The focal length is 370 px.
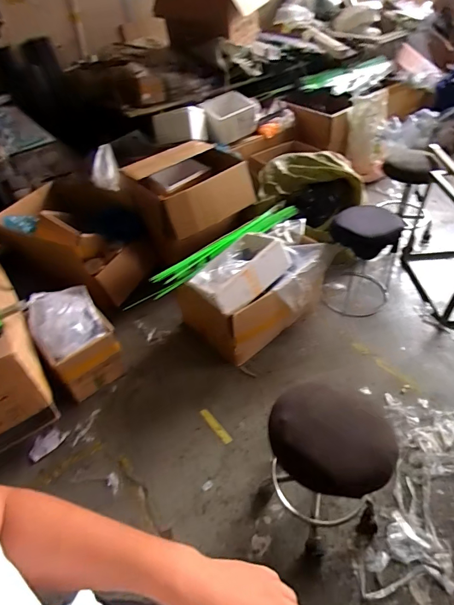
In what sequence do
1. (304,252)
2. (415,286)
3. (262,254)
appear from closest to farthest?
(262,254)
(304,252)
(415,286)

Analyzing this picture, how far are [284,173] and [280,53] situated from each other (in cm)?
96.8

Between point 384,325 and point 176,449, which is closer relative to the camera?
point 176,449

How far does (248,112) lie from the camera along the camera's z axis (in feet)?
7.509

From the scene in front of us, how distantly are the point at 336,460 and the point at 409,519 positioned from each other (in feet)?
1.696

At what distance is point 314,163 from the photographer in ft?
6.409

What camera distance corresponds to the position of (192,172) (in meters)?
2.041

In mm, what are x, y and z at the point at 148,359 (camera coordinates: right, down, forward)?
(-362, 261, 1706)

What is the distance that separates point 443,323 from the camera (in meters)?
1.685

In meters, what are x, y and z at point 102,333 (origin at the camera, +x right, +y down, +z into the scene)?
(-0.512, 0.127, 1.520)

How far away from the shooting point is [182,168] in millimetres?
2013

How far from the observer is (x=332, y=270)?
197.9 centimetres

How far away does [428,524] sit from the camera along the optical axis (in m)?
1.147

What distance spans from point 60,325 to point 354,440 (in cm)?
118.8

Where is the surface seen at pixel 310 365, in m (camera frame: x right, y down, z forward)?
(0.361, 0.273, 1.599)

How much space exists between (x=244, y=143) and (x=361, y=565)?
2.294 m

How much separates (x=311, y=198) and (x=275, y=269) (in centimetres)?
57.3

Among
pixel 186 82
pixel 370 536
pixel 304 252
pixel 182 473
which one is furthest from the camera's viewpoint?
pixel 186 82

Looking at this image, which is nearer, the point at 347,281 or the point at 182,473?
the point at 182,473

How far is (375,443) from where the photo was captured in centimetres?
89.6

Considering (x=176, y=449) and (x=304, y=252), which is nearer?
(x=176, y=449)

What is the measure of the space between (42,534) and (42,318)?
1.316m

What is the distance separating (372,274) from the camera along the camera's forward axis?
2.002 metres
